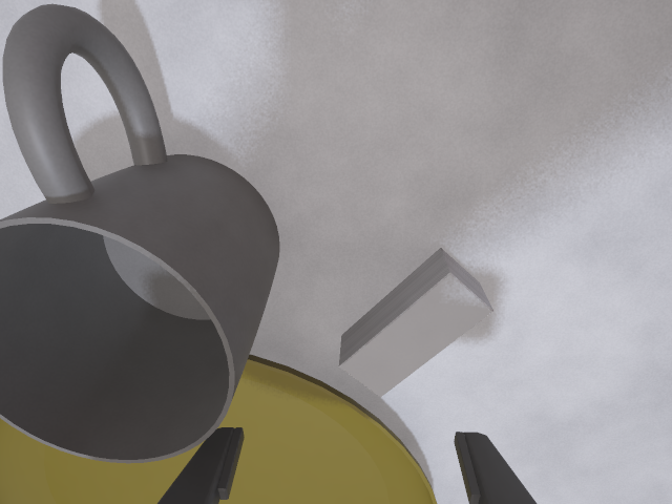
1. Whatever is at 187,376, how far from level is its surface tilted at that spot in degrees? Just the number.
88
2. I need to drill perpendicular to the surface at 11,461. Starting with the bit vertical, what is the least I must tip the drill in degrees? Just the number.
25
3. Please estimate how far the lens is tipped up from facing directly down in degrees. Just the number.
26
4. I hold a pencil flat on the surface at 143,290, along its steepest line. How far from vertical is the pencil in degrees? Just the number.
89
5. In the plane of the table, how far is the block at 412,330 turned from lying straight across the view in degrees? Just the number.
49
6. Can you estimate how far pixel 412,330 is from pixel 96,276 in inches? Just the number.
5
